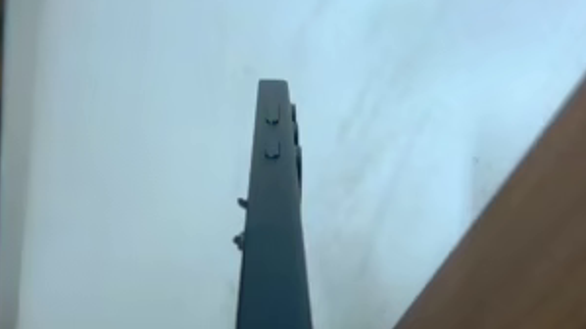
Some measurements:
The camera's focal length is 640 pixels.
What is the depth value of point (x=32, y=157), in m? Approximately 0.482 m.
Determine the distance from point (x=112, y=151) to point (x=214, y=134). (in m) Approximately 0.079 m.
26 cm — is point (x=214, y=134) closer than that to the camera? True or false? False.
